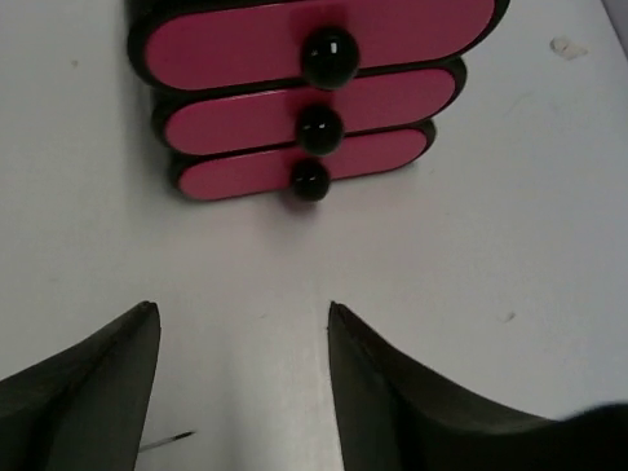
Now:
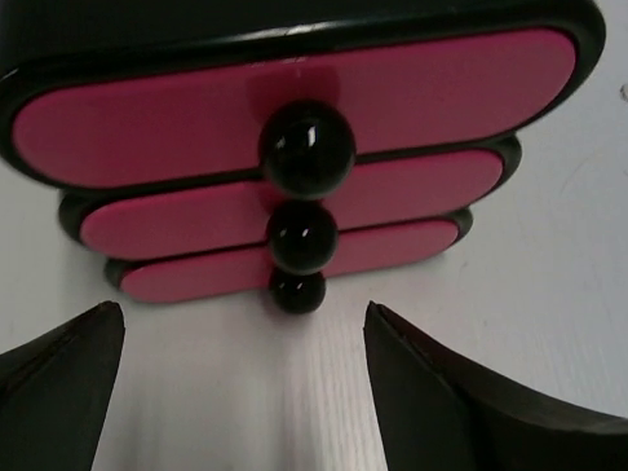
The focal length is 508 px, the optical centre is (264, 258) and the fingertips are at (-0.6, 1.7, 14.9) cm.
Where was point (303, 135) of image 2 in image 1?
[329, 47]
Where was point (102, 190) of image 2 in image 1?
[190, 93]
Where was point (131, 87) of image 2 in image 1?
[224, 16]
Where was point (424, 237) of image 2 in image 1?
[402, 144]
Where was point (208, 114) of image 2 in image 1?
[267, 35]
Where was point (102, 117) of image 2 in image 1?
[203, 37]
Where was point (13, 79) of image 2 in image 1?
[154, 10]
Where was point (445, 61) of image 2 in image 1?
[414, 2]
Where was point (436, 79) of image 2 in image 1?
[409, 14]
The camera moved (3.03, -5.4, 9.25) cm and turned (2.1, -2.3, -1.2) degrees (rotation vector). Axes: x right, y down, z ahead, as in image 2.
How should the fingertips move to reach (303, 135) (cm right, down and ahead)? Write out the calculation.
Same point in image 1: (329, 47)
Lens distortion: small
With the camera's turn undone = (329, 47) rotated by (-2.1, 2.3, 1.2) degrees = (353, 69)
Parallax in y = 69 − 135 = -66 px
Pixels from centre = 69 − 258 = -189 px
Depth = (focal length × move down − pixels from centre × move ahead) / parallax = (508 × (-5.4) − (-189) × 9.25) / (-66) = (-2743.2 − (-1748.25)) / (-66) = -994.95 / (-66) = 15.1 cm
Right of the camera = (x − centre x) × depth / focal length = (303 − 264) × 15.1 / 508 = 1.2 cm
Down from the camera = (y − centre y) × depth / focal length = (135 − 258) × 15.1 / 508 = -3.7 cm
Offset = (right, down, depth) − fingertips = (1.2, -3.7, 15.1) − (-0.6, 1.7, 14.9) = (1.8, -5.4, 0.2) cm
Would closing now pinch that exact spot? no
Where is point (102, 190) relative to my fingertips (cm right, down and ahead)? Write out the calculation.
Same point in image 1: (190, 93)
Lens distortion: small
With the camera's turn undone = (190, 93) rotated by (-2.1, 2.3, 1.2) degrees = (215, 113)
Parallax in x = 215 − 102 = 113 px
Pixels from centre = 215 − 264 = -49 px
Depth = (focal length × move right − pixels from centre × move ahead) / parallax = (508 × 3.03 − (-49) × 9.25) / 113 = (1539.24 − (-453.25)) / 113 = 1992.49 / 113 = 17.6 cm
Right of the camera = (x − centre x) × depth / focal length = (102 − 264) × 17.6 / 508 = -5.6 cm
Down from the camera = (y − centre y) × depth / focal length = (190 − 258) × 17.6 / 508 = -2.4 cm
Offset = (right, down, depth) − fingertips = (-5.6, -2.4, 17.6) − (-0.6, 1.7, 14.9) = (-5.0, -4.1, 2.7) cm
Would closing now pinch that exact spot? no
